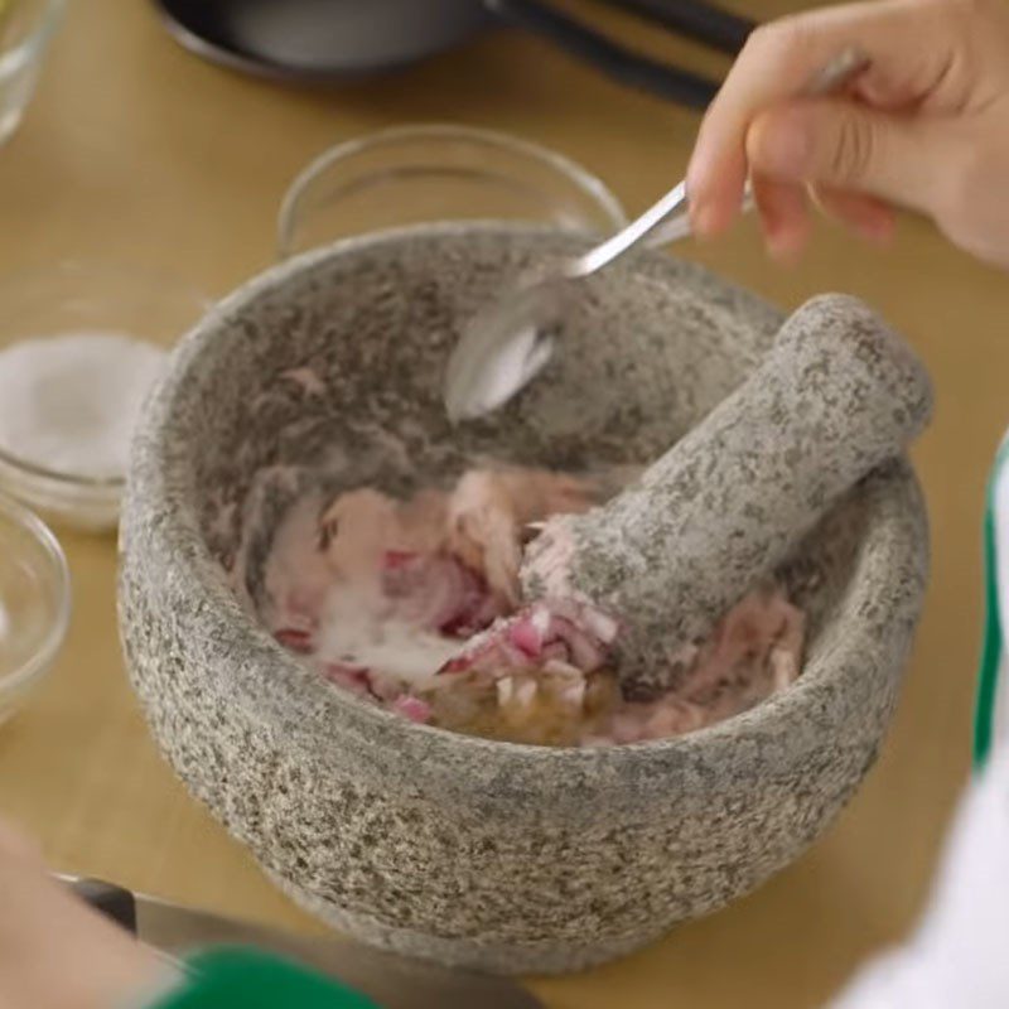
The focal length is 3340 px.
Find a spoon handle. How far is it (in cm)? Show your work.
Position in the image: (679, 209)
Edge pixels: (603, 262), (863, 53)
Apparent size = sqrt((863 - 603)^2 + (262 - 53)^2) = 334 px
True size: about 7.7 cm
Depth = focal length * true size / apparent size = 3340 * 7.7 / 334 = 77.0 cm
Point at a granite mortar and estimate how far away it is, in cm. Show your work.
Position in the image: (434, 786)
Edge pixels: (182, 351), (781, 868)
Apparent size = sqrt((781 - 182)^2 + (868 - 351)^2) = 791 px
True size: about 17.0 cm
Depth = focal length * true size / apparent size = 3340 * 17.0 / 791 = 71.8 cm
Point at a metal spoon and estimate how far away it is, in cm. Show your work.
Position in the image: (550, 297)
Edge pixels: (444, 395), (860, 51)
Apparent size = sqrt((860 - 444)^2 + (395 - 51)^2) = 540 px
True size: about 13.1 cm
Depth = focal length * true size / apparent size = 3340 * 13.1 / 540 = 81.0 cm
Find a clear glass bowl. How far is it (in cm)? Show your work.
Position in the image: (439, 186)
Edge pixels: (288, 191), (600, 183)
Apparent size = sqrt((600 - 288)^2 + (191 - 183)^2) = 312 px
True size: about 9.0 cm
Depth = focal length * true size / apparent size = 3340 * 9.0 / 312 = 96.3 cm
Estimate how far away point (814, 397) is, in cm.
75.2
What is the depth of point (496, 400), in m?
0.821
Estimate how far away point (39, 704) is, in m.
0.804
